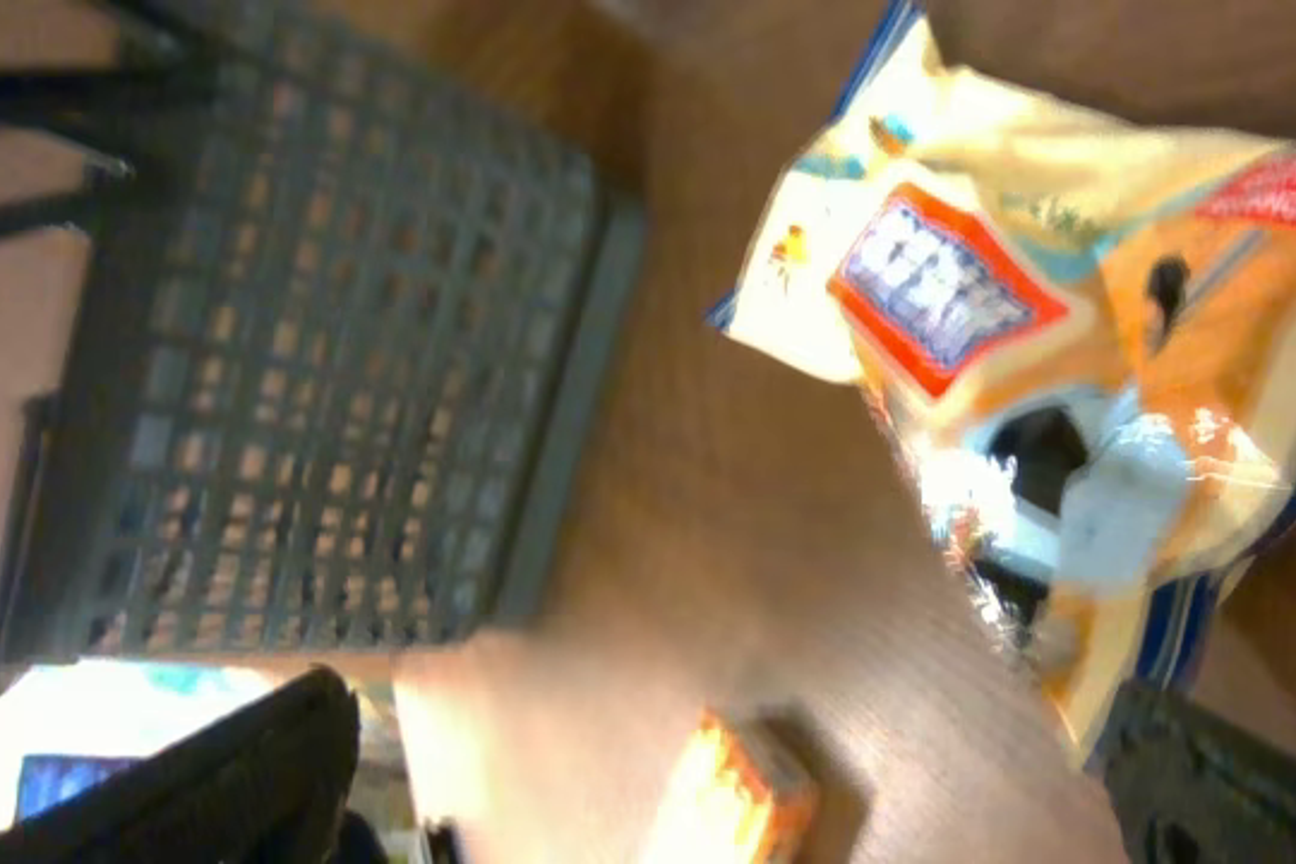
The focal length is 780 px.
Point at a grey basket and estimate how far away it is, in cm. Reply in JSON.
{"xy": [298, 466], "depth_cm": 44.1}
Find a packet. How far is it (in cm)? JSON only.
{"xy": [1131, 310], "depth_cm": 17.0}
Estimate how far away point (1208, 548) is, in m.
0.14
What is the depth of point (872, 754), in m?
0.25
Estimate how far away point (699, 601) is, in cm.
36.1
